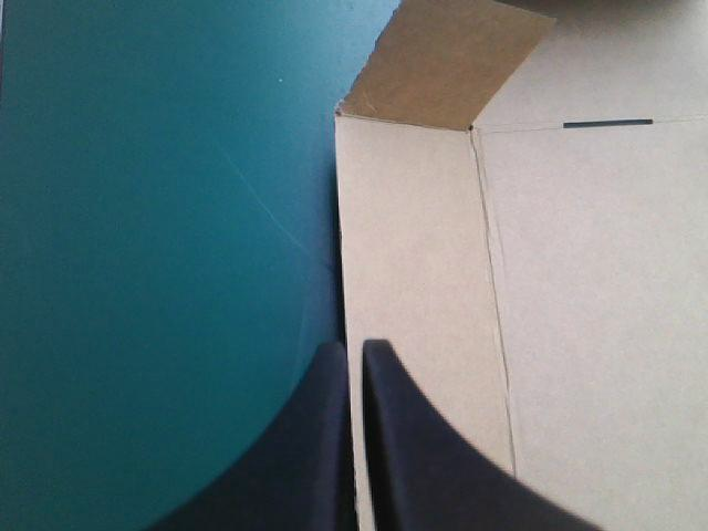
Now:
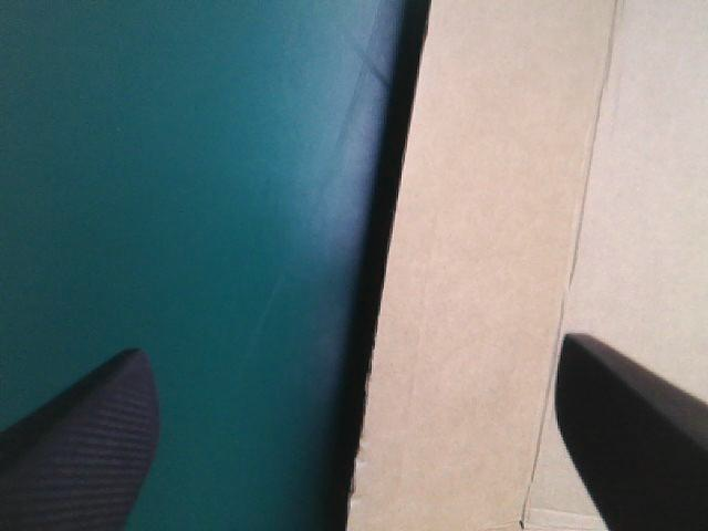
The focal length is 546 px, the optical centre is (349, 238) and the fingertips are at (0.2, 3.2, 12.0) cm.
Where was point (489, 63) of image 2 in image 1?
[392, 244]
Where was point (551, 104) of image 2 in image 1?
[448, 258]
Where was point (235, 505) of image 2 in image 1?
out of view
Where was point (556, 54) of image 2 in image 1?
[444, 224]
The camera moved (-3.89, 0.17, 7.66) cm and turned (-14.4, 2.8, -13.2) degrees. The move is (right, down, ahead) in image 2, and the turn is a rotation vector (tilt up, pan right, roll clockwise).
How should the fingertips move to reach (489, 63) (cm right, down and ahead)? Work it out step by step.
In image 1: (392, 244)
Lens distortion: small
Corrected for the turn = (392, 244) rotated by (14.4, -2.8, 13.2) degrees = (380, 113)
Parallax in x = 380 - 489 = -109 px
Pixels from centre = 380 - 349 = 31 px
Depth = (focal length × move right - pixels from centre × move ahead) / parallax = (546 × (-3.89) - 31 × 7.66) / (-109) = (-2123.94 - 237.46) / (-109) = -2361.4 / (-109) = 21.7 cm
Right of the camera = (x - centre x) × depth / focal length = (489 - 349) × 21.7 / 546 = 5.6 cm
Down from the camera = (y - centre y) × depth / focal length = (63 - 238) × 21.7 / 546 = -7.0 cm
Offset = (right, down, depth) - fingertips = (5.6, -7.0, 21.7) - (0.2, 3.2, 12.0) = (5.4, -10.2, 9.7) cm
Between the fingers? no
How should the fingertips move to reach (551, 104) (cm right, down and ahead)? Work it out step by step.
In image 1: (448, 258)
Lens distortion: small
Corrected for the turn = (448, 258) rotated by (14.4, -2.8, 13.2) degrees = (431, 140)
Parallax in x = 431 - 551 = -120 px
Pixels from centre = 431 - 349 = 82 px
Depth = (focal length × move right - pixels from centre × move ahead) / parallax = (546 × (-3.89) - 82 × 7.66) / (-120) = (-2123.94 - 628.12) / (-120) = -2752.06 / (-120) = 22.9 cm
Right of the camera = (x - centre x) × depth / focal length = (551 - 349) × 22.9 / 546 = 8.5 cm
Down from the camera = (y - centre y) × depth / focal length = (104 - 238) × 22.9 / 546 = -5.6 cm
Offset = (right, down, depth) - fingertips = (8.5, -5.6, 22.9) - (0.2, 3.2, 12.0) = (8.3, -8.8, 10.9) cm
Between the fingers? no
